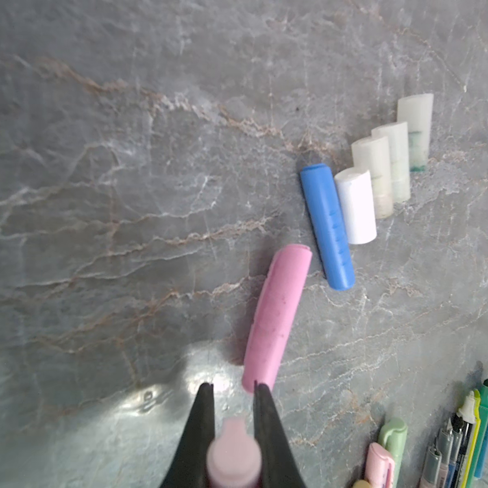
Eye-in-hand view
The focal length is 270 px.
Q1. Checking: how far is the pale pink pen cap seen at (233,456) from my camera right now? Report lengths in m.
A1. About 0.063 m.

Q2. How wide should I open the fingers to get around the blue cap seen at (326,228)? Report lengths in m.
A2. About 0.013 m.

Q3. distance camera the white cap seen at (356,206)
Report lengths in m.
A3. About 0.124 m.

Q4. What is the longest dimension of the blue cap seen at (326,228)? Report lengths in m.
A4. About 0.058 m.

